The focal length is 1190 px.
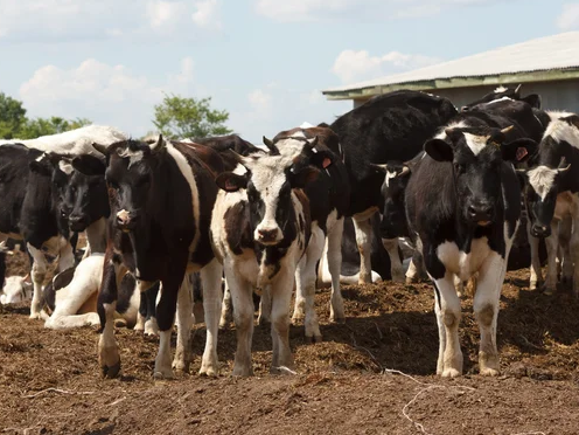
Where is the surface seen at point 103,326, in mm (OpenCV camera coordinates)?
(-1768, 1037, 11319)

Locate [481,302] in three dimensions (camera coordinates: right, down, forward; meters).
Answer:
(1.73, 0.76, 10.69)

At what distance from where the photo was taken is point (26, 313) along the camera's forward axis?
17438 mm

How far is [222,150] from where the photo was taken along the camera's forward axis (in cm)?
1492

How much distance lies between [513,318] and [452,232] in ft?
13.4

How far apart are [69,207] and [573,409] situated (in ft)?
30.2

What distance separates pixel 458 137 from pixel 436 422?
3475mm

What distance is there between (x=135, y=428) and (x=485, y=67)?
65.4ft

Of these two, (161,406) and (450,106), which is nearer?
(161,406)

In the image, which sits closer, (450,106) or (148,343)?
(148,343)

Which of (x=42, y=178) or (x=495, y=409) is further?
(x=42, y=178)

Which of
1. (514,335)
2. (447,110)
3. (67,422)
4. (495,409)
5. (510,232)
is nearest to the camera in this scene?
(495,409)

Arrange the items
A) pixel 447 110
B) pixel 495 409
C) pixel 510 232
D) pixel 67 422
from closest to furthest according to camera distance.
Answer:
pixel 495 409, pixel 67 422, pixel 510 232, pixel 447 110

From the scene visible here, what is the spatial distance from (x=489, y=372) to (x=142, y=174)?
360 centimetres

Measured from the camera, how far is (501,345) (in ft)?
44.0

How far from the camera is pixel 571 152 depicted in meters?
16.0

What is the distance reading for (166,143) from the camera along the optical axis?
38.4ft

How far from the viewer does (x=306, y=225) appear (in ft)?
37.0

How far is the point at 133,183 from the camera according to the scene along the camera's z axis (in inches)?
427

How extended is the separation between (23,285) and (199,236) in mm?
10973

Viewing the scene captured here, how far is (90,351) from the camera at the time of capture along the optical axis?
1282 centimetres

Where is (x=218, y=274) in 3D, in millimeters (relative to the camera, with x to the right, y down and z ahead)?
(-706, 566, 11917)

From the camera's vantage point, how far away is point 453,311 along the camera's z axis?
35.5 feet
